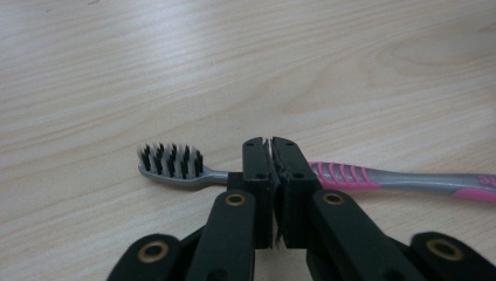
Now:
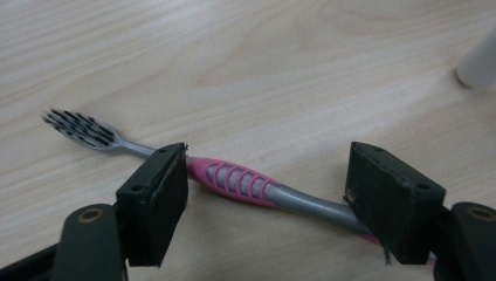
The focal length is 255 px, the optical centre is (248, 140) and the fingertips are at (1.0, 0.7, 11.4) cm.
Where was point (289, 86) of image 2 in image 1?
[367, 114]
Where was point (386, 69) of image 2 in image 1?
[447, 102]
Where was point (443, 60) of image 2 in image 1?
[492, 96]
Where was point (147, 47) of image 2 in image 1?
[232, 80]
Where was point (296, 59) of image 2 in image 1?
[367, 92]
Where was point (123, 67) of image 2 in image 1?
[211, 95]
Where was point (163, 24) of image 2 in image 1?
[244, 62]
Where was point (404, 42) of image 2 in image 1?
[455, 82]
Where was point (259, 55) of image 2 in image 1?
[334, 89]
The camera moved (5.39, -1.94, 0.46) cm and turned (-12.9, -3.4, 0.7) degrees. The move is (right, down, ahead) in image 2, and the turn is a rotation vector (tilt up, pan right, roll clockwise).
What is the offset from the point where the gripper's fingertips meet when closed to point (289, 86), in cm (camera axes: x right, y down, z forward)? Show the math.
In image 1: (367, 114)
Lens distortion: small
Without the rotation = (367, 114) rotated by (12.9, 3.4, -0.7) degrees = (392, 50)
Disparity in x = 392 - 289 = 103 px
Pixels from centre = 392 - 248 = 144 px
Depth = (focal length * move right - pixels from centre * move ahead) / disparity = (255 * 5.39 - 144 * 0.46) / 103 = (1374.45 - 66.24) / 103 = 1308.21 / 103 = 12.7 cm
Right of the camera = (x - centre x) * depth / focal length = (289 - 248) * 12.7 / 255 = 2.0 cm
Down from the camera = (y - centre y) * depth / focal length = (86 - 140) * 12.7 / 255 = -2.7 cm
Offset = (right, down, depth) - fingertips = (2.0, -2.7, 12.7) - (1.0, 0.7, 11.4) = (1.0, -3.4, 1.3) cm
Between the fingers? no
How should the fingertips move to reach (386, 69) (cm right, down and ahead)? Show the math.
In image 1: (447, 102)
Lens distortion: small
Without the rotation = (447, 102) rotated by (12.9, 3.4, -0.7) degrees = (486, 33)
Disparity in x = 486 - 386 = 100 px
Pixels from centre = 486 - 248 = 238 px
Depth = (focal length * move right - pixels from centre * move ahead) / disparity = (255 * 5.39 - 238 * 0.46) / 100 = (1374.45 - 109.48) / 100 = 1264.97 / 100 = 12.6 cm
Right of the camera = (x - centre x) * depth / focal length = (386 - 248) * 12.6 / 255 = 6.8 cm
Down from the camera = (y - centre y) * depth / focal length = (69 - 140) * 12.6 / 255 = -3.5 cm
Offset = (right, down, depth) - fingertips = (6.8, -3.5, 12.6) - (1.0, 0.7, 11.4) = (5.8, -4.2, 1.2) cm
Between the fingers? no
